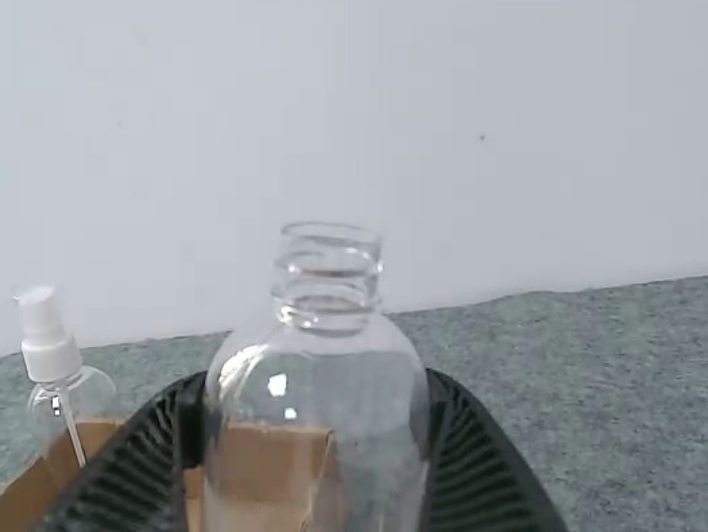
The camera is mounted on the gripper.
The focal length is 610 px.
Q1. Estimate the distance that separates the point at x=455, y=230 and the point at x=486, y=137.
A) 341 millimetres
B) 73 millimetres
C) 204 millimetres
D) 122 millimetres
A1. B) 73 millimetres

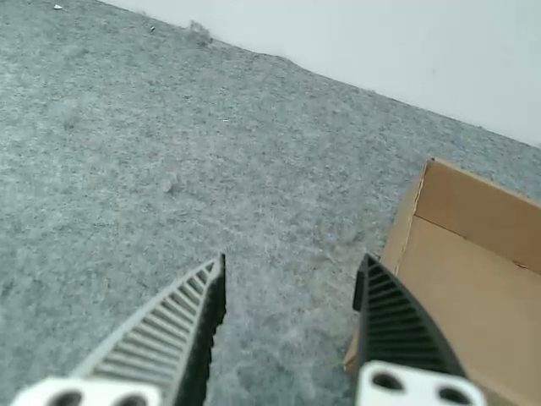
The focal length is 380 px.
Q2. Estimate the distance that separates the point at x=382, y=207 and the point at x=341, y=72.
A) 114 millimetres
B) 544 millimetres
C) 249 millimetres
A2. C) 249 millimetres

